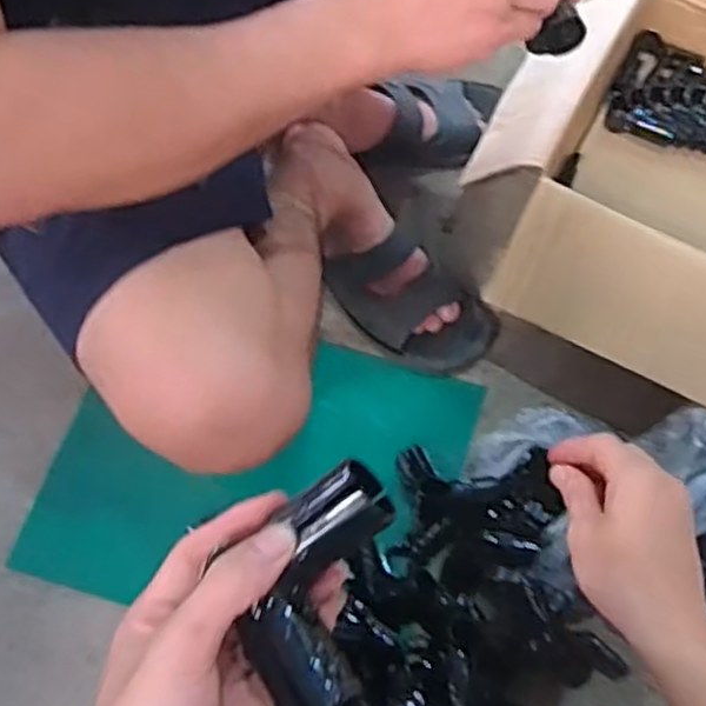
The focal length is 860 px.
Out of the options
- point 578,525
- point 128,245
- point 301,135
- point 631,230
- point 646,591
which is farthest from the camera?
point 301,135

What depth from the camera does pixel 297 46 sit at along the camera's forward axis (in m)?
0.523

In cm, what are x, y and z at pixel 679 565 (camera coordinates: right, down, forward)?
(18.5, 12.0, 46.7)

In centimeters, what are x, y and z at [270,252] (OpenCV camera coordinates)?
(-6.0, -7.5, 66.3)

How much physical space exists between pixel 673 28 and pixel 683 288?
35.7cm

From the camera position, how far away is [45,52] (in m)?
0.479

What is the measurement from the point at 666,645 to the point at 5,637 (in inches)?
26.47

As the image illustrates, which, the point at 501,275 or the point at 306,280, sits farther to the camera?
the point at 501,275

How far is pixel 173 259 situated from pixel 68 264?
78mm

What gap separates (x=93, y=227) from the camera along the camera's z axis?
1.903ft

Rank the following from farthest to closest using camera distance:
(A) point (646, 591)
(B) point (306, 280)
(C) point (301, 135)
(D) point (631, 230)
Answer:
(C) point (301, 135), (D) point (631, 230), (B) point (306, 280), (A) point (646, 591)

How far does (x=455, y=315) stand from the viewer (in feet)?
3.005

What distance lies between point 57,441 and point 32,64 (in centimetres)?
52.2

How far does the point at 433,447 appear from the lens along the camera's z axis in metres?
0.887

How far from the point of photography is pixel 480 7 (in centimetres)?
53.3

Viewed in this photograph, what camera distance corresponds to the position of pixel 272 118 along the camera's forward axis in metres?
0.530

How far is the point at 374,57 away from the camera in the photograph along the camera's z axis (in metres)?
0.536

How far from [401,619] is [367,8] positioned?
52.0 centimetres

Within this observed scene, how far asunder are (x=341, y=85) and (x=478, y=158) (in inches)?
16.52

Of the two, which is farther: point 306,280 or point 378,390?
point 378,390

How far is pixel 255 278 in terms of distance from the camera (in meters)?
0.574

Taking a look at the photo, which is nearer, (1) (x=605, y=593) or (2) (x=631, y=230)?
(1) (x=605, y=593)

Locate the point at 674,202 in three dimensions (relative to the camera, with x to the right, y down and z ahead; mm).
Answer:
(351, -164, 918)
